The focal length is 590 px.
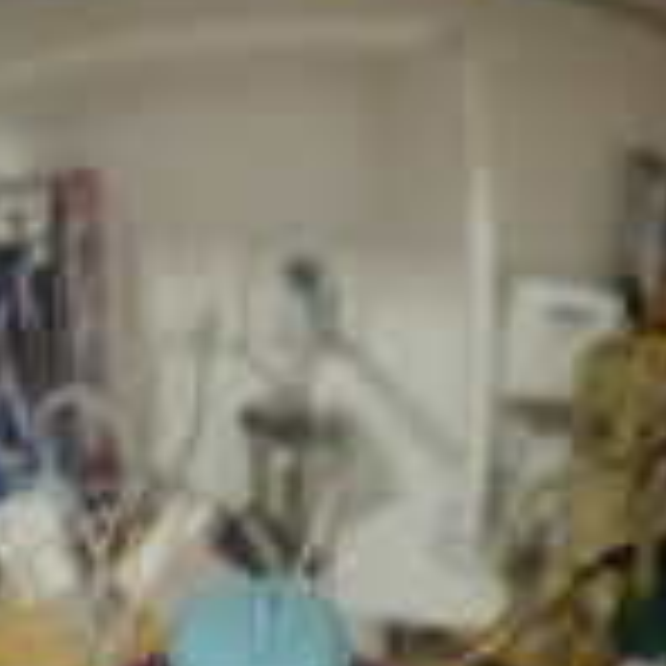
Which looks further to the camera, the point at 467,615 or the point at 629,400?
the point at 467,615

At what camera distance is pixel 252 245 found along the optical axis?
0.439 metres

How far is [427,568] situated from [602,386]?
20.1cm

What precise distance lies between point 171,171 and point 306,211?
10.5 centimetres

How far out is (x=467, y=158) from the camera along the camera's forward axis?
342 millimetres

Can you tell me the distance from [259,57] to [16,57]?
19.1 cm

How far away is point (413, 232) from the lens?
17.43 inches

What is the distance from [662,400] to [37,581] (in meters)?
0.474

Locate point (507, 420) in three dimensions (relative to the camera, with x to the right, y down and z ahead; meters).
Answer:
(0.153, 0.071, 0.493)

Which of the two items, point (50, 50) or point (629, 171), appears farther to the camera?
point (629, 171)

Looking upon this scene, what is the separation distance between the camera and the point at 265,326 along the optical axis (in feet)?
1.506

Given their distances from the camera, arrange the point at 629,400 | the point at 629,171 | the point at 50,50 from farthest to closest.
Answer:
1. the point at 629,171
2. the point at 50,50
3. the point at 629,400

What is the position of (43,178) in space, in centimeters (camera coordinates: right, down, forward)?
(-19.7, -11.7, 37.1)

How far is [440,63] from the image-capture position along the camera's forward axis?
0.398 m

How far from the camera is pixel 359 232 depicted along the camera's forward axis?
44.1 cm

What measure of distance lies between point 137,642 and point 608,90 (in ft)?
1.815

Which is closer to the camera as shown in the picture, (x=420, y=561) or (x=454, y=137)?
(x=454, y=137)

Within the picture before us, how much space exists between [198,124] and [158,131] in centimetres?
3.1

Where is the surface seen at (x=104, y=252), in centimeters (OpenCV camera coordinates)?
(-17.6, -6.8, 43.7)

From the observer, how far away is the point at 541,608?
37.6 cm

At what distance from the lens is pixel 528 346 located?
422mm

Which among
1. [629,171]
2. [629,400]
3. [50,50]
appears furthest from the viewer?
[629,171]

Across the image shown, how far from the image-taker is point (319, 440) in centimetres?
41.0
